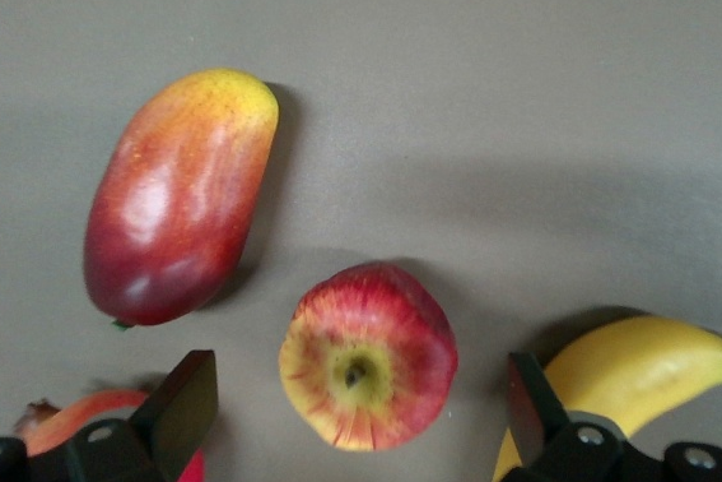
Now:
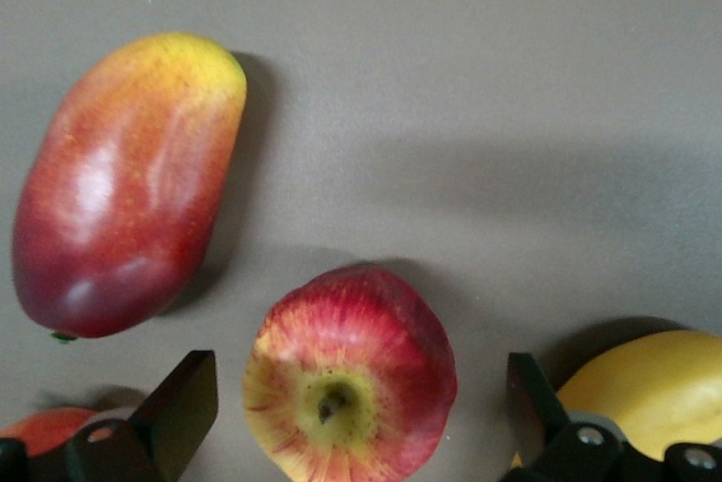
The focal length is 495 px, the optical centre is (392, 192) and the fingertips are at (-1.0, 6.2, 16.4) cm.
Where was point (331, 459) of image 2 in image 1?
[355, 418]
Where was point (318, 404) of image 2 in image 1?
[345, 373]
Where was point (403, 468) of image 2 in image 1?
[414, 425]
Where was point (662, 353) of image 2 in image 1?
[631, 335]
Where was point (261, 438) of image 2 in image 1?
[298, 401]
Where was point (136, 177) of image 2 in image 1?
[192, 188]
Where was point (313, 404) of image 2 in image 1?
[341, 373]
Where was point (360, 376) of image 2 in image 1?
[379, 349]
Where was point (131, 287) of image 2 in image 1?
[185, 280]
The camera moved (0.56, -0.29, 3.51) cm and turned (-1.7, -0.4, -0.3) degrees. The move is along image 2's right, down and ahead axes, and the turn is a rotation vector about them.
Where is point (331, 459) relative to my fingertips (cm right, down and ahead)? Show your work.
In image 1: (355, 418)
Lens distortion: small
Without the rotation = (355, 418) rotated by (1.7, 0.4, 0.3) degrees = (358, 400)
Disparity in y = 400 − 459 = -59 px
Pixels from centre = 400 − 192 = 208 px
Depth = (focal length × move down − pixels from centre × move ahead) ÷ disparity = (495 × (-0.29) − 208 × 3.51) ÷ (-59) = (-143.55 − 730.08) ÷ (-59) = -873.63 ÷ (-59) = 14.8 cm
Right of the camera = (x − centre x) × depth ÷ focal length = (331 − 392) × 14.8 ÷ 495 = -1.8 cm
Down from the camera = (y − centre y) × depth ÷ focal length = (459 − 192) × 14.8 ÷ 495 = 8.0 cm
Offset = (right, down, depth) − fingertips = (-1.8, 8.0, 14.8) − (-1.0, 6.2, 16.4) = (-0.8, 1.8, -1.6) cm
Would the fingertips close on that exact spot? maybe
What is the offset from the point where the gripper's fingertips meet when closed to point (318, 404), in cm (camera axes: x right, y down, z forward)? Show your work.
In image 1: (345, 373)
Lens distortion: small
Without the rotation = (345, 373) rotated by (1.7, 0.4, 0.3) degrees = (348, 356)
Disparity in y = 356 − 404 = -48 px
Pixels from centre = 356 − 192 = 164 px
Depth = (focal length × move down − pixels from centre × move ahead) ÷ disparity = (495 × (-0.29) − 164 × 3.51) ÷ (-48) = (-143.55 − 575.64) ÷ (-48) = -719.19 ÷ (-48) = 15.0 cm
Right of the camera = (x − centre x) × depth ÷ focal length = (318 − 392) × 15.0 ÷ 495 = -2.2 cm
Down from the camera = (y − centre y) × depth ÷ focal length = (404 − 192) × 15.0 ÷ 495 = 6.4 cm
Offset = (right, down, depth) − fingertips = (-2.2, 6.4, 15.0) − (-1.0, 6.2, 16.4) = (-1.2, 0.2, -1.4) cm
Would the fingertips close on that exact spot? yes
